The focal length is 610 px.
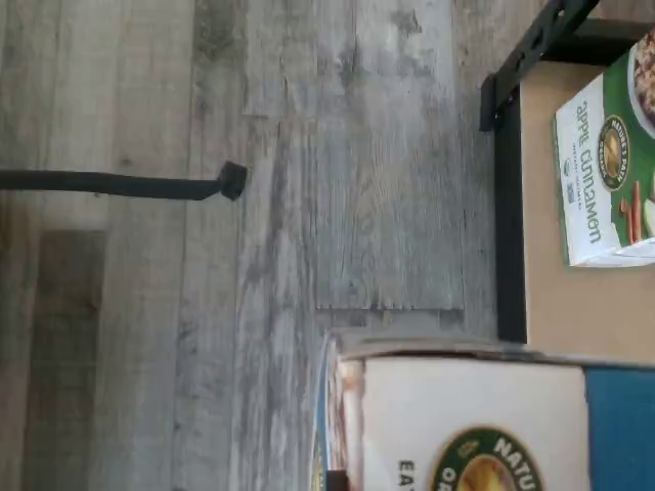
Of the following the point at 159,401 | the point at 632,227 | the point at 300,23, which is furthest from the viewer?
the point at 300,23

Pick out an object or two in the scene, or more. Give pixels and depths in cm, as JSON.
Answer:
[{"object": "black frame post", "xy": [506, 214], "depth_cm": 53.4}]

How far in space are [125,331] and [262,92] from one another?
0.818 feet

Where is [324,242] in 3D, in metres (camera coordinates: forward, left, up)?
(0.554, 0.010, 0.012)

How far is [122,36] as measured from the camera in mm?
580

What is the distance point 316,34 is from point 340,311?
0.267 m

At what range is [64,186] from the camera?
54.7 centimetres

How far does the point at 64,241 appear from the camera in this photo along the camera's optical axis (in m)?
0.540

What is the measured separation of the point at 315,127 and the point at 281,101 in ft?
0.131

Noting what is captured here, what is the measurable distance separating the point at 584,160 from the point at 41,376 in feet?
1.517

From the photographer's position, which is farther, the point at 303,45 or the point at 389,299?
the point at 303,45

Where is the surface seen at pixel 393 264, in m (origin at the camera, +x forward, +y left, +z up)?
(0.554, -0.052, -0.007)

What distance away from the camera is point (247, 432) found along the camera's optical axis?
518 millimetres

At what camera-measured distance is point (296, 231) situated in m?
0.554

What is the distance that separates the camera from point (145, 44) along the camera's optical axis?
58.0 cm

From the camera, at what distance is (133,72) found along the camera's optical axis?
57.4 cm

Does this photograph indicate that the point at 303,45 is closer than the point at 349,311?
No

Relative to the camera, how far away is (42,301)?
1.736 ft
